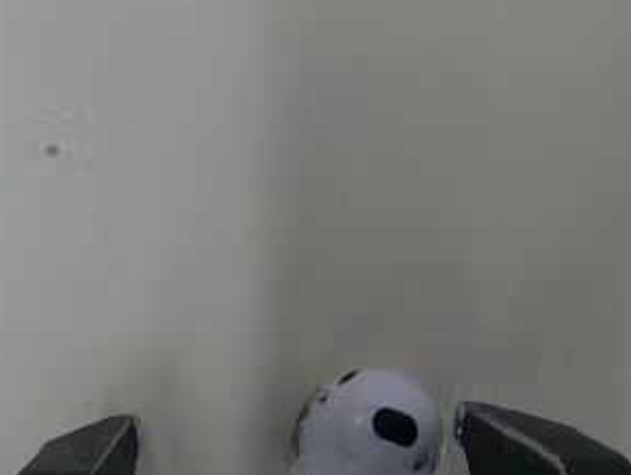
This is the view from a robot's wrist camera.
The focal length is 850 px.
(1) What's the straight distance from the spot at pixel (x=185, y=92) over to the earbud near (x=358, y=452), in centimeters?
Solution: 4.6 centimeters
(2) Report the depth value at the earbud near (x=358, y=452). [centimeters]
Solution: 9.8 centimeters
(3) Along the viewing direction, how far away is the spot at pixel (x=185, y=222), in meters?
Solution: 0.098 meters
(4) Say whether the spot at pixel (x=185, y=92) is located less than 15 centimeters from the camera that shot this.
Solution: yes
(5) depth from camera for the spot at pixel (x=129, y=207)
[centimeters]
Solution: 9.7 centimeters
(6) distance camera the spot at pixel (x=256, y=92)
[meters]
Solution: 0.098 meters
